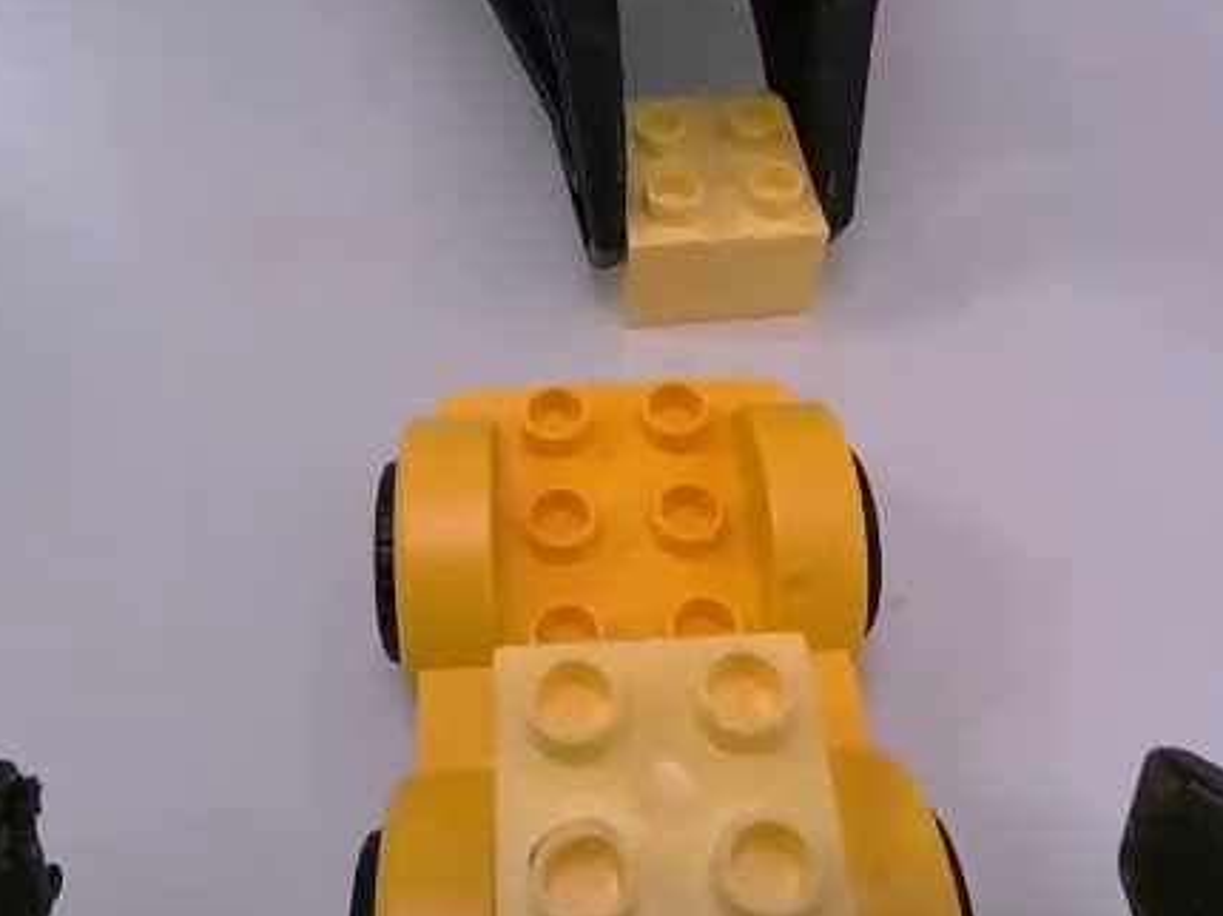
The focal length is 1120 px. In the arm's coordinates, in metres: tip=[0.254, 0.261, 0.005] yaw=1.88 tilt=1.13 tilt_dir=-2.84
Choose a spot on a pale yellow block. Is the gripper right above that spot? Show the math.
Pale yellow block: pixel (672, 857)
Where the gripper would land: (582, 843)
Offset right in the image ~ 0.008 m
Offset up in the image ~ -0.001 m
Image right, in the arm's axes = (cos(yaw), sin(yaw)) = (cos(1.88), sin(1.88)) = (-0.304, 0.953)
Image up, in the arm's axes = (-sin(yaw), cos(yaw)) = (-0.953, -0.304)
Move = offset right * image right + offset up * image up = 0.008 * (-0.304, 0.953) + (-0.001) * (-0.953, -0.304) = (-0.001, 0.008) m
Goal = tip + move = (0.254, 0.261) + (-0.001, 0.008) = (0.253, 0.269) m
Length of the move = sqrt((-0.001)**2 + 0.008**2) = 0.008 m
Lined up (within 0.02 m)? 0.008 < 0.02, so yes
